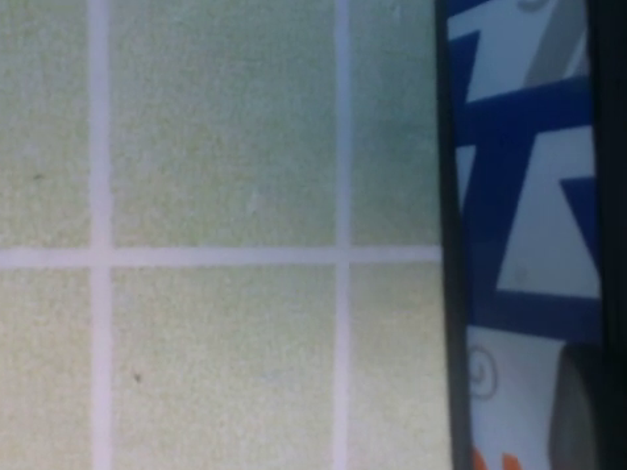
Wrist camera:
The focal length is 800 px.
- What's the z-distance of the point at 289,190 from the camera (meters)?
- Looks like 0.135 m.
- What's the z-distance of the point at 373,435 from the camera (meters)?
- Looks like 0.142 m.
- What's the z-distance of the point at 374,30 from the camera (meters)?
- Looks like 0.142 m.
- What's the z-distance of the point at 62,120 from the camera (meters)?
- Looks like 0.120 m.
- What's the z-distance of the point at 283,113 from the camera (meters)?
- Looks like 0.135 m.
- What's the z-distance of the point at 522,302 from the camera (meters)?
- Looks like 0.122 m.
